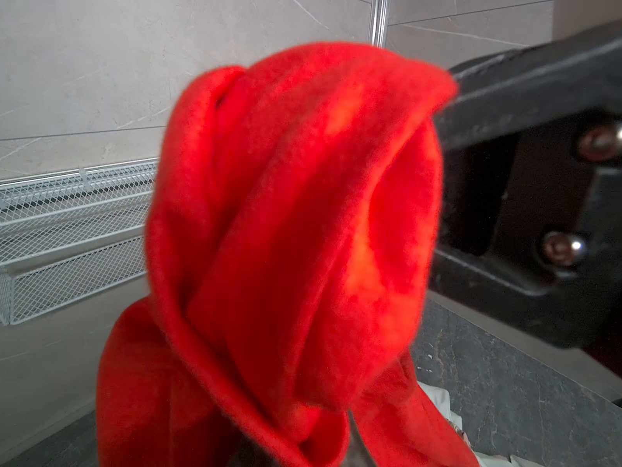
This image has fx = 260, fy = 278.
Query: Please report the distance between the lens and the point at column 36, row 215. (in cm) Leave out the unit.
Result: 36.0
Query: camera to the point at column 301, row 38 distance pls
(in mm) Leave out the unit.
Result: 578
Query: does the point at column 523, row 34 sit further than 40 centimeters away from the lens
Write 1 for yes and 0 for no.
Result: 1
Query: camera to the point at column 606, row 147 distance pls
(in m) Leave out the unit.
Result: 0.050
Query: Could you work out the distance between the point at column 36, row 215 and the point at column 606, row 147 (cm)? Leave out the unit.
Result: 54.5
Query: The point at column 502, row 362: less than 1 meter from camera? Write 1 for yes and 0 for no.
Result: 1
